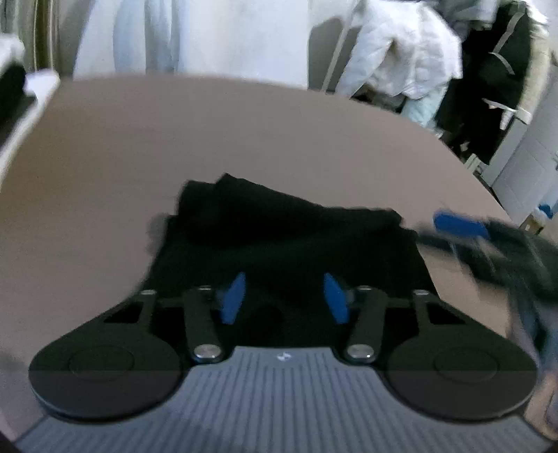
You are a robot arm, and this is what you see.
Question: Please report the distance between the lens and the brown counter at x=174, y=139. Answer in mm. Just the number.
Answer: 354

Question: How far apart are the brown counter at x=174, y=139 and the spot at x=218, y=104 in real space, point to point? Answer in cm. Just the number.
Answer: 16.9

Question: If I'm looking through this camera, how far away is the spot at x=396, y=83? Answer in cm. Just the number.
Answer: 98.3

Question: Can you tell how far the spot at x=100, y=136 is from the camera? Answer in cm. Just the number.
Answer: 32.2

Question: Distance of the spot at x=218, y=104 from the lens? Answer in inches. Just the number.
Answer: 18.8

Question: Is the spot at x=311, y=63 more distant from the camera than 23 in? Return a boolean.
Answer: True

